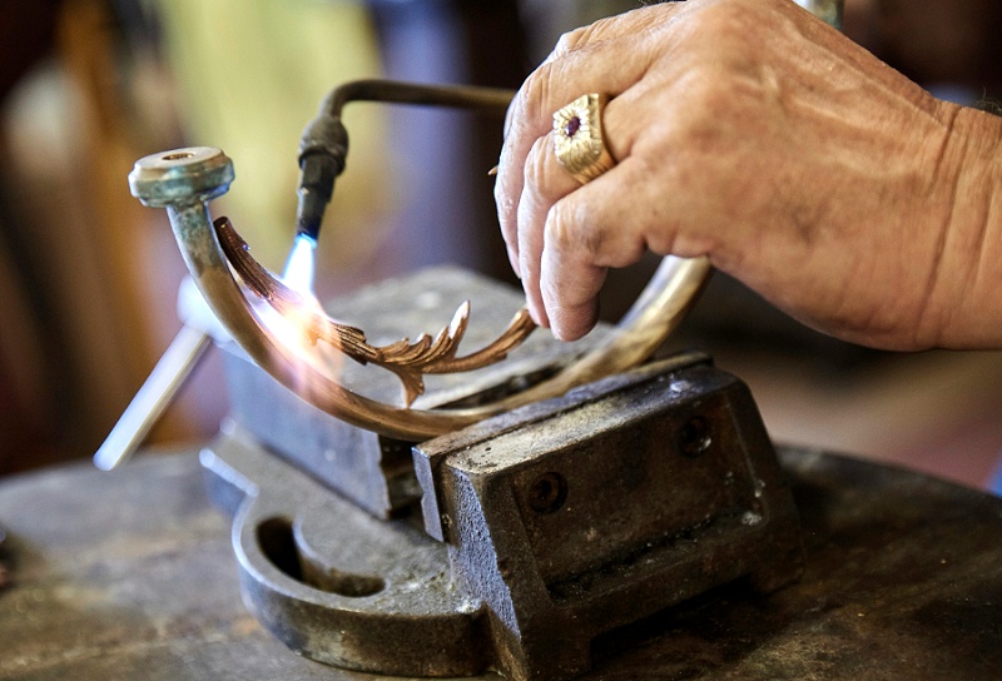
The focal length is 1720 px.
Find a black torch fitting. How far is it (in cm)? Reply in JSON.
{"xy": [320, 170], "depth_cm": 63.3}
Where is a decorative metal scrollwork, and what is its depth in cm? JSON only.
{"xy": [356, 338], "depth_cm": 60.1}
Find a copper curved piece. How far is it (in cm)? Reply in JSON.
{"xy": [315, 382], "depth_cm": 59.0}
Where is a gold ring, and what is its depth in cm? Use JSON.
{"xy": [581, 138], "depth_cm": 57.5}
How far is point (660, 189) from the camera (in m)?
0.561
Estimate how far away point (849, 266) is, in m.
0.567
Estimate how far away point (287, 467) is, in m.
0.716
